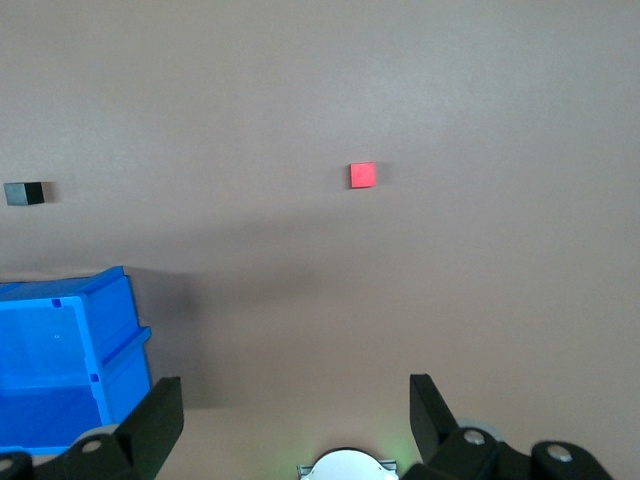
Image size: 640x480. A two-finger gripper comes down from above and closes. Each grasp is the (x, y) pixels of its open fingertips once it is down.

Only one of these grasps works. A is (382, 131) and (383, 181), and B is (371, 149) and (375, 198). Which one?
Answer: B

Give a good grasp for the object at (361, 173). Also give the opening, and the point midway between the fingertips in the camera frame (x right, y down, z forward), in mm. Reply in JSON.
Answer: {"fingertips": [[345, 175], [380, 174]], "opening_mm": 54, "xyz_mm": [62, -103, 597]}

